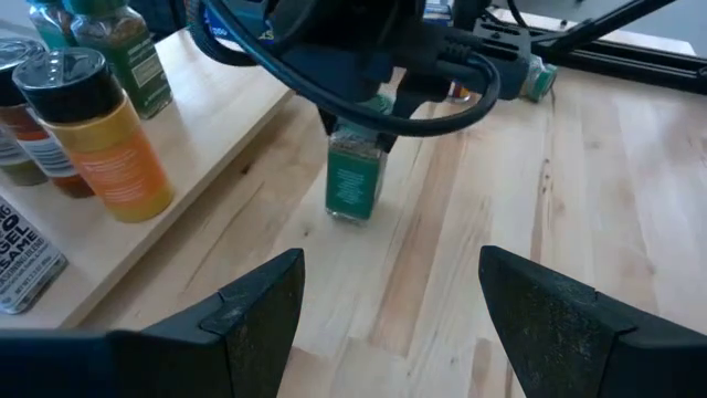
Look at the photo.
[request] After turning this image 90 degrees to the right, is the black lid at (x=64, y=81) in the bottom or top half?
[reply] top
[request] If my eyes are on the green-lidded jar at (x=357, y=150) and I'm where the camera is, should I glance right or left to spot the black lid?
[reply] left
